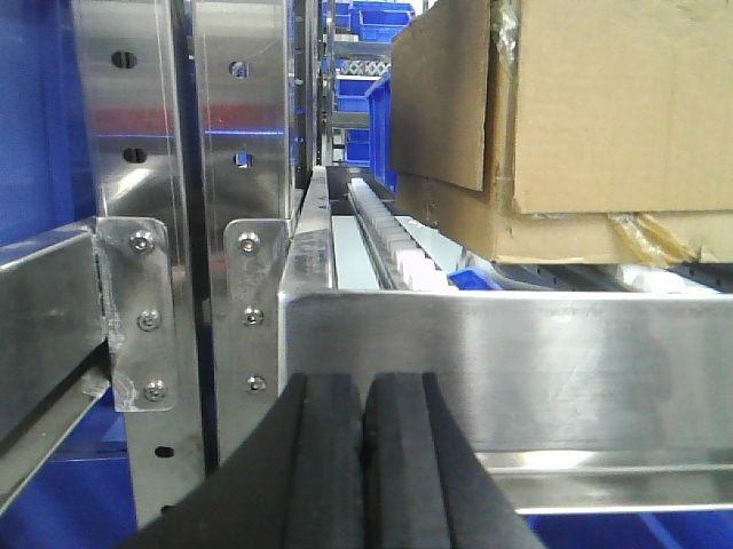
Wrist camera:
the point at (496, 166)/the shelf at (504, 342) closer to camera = the shelf at (504, 342)
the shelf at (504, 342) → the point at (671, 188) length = 8.9 inches
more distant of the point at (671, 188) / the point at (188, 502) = the point at (671, 188)
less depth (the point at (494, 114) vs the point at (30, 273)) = the point at (30, 273)
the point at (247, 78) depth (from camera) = 12.2 inches
